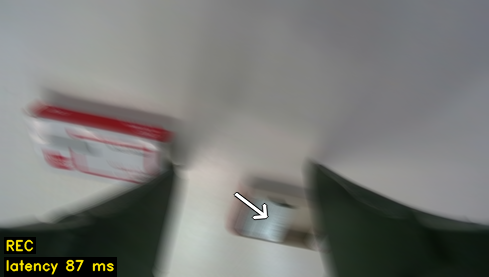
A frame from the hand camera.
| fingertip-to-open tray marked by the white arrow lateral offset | Right 0.014 meters |
